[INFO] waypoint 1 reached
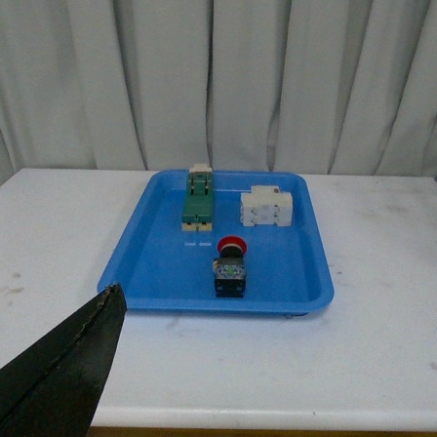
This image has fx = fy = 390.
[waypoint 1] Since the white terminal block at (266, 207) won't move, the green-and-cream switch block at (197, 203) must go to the right in the image to meet it.
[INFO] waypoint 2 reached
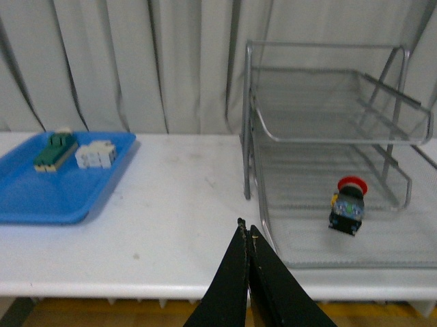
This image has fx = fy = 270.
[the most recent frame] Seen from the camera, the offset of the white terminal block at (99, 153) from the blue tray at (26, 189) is 127 mm right, 73 mm up and 44 mm forward.
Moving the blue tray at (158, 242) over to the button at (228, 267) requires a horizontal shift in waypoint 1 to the right.
